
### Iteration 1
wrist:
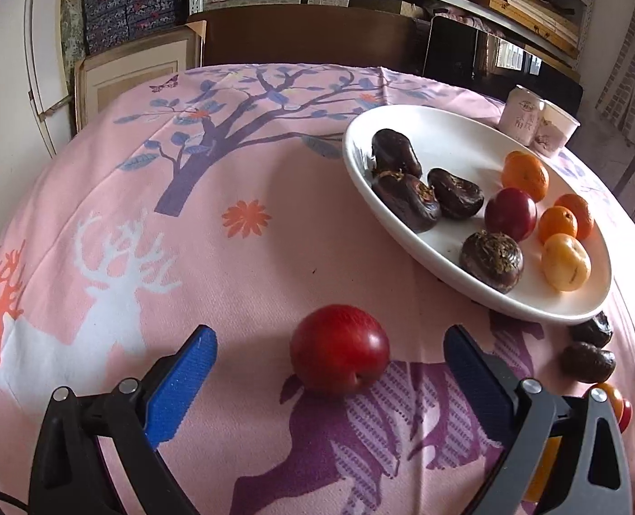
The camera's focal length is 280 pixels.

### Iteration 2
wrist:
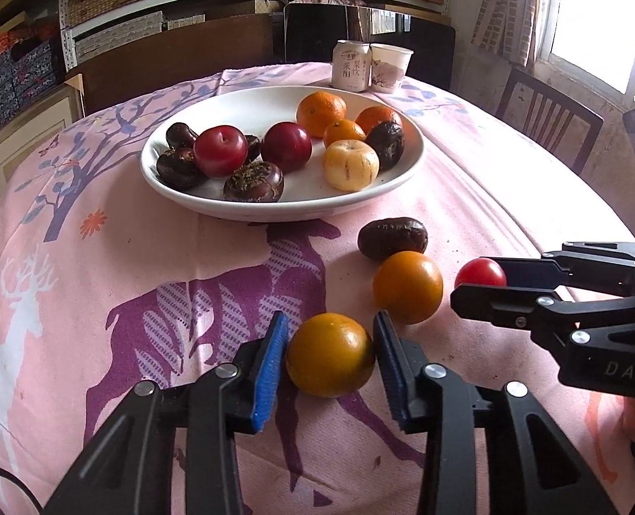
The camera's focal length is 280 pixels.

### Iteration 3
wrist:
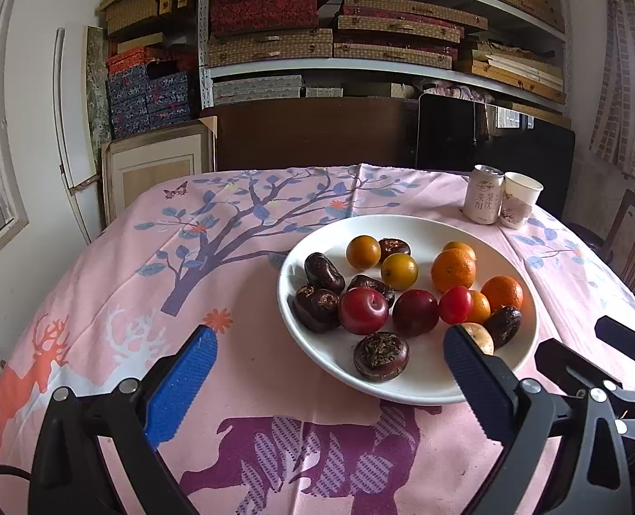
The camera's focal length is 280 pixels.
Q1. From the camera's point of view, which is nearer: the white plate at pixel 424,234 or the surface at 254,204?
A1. The white plate at pixel 424,234.

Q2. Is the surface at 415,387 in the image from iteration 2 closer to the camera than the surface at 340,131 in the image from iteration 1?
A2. Yes.

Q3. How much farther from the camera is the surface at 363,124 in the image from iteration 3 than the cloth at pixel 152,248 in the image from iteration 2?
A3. 89.0 centimeters.

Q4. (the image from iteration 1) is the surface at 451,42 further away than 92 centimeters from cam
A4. Yes.

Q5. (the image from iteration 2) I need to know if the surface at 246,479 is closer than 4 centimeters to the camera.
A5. No.

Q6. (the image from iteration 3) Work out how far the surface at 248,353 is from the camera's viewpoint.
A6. 22.5 centimeters.

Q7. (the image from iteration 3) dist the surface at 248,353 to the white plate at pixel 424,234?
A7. 25.4 centimeters.

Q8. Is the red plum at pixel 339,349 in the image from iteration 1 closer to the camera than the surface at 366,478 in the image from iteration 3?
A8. Yes.

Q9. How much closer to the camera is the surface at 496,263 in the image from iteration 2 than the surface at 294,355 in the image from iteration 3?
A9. 9.7 centimeters.

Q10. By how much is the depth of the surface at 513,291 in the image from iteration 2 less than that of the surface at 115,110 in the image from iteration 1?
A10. 19.4 centimeters.

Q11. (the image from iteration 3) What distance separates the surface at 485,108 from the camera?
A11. 90.7 centimeters.

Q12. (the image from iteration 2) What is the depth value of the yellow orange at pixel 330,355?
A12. 9.9 centimeters.

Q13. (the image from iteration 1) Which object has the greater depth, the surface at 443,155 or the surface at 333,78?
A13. The surface at 333,78.

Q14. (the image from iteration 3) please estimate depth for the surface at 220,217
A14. 43.1 centimeters.

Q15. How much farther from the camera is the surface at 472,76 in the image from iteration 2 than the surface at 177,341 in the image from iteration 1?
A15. 102.0 centimeters.

